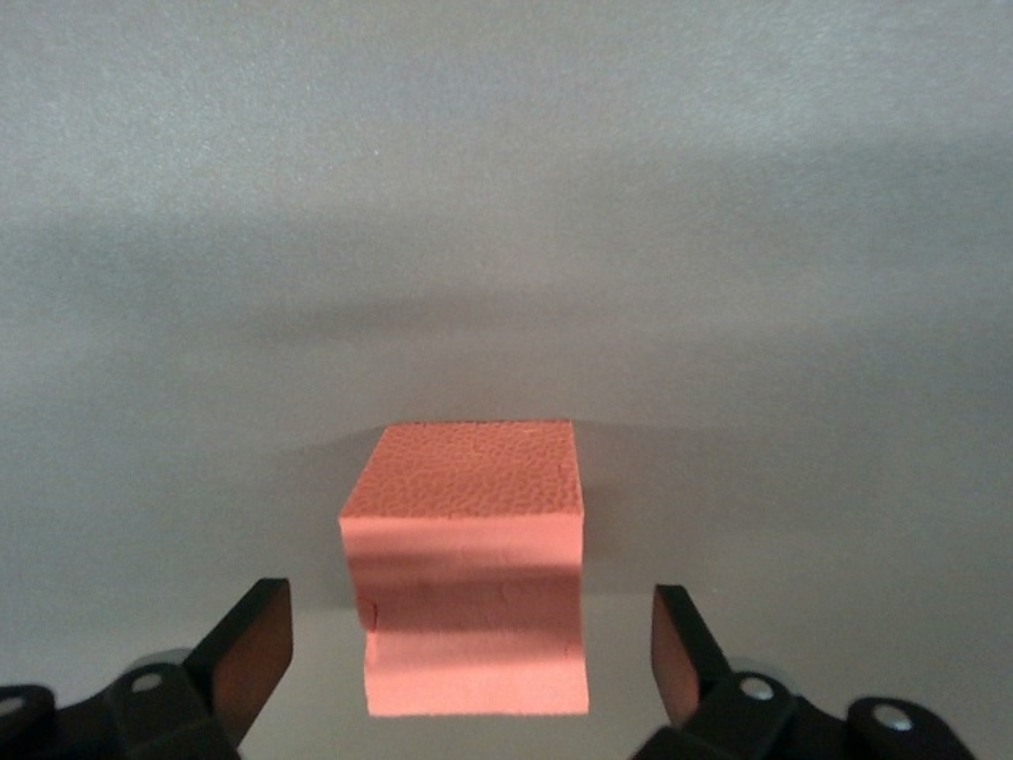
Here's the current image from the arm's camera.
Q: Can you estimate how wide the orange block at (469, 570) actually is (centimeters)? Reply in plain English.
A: Width-wise, the orange block at (469, 570) comes in at 5.5 cm.
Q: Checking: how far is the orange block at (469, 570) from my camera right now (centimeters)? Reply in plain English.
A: The distance between the camera and the orange block at (469, 570) comes out to 14.7 cm.
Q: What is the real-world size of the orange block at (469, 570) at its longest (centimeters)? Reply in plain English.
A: The estimate for the length of the orange block at (469, 570) is 8.1 cm.
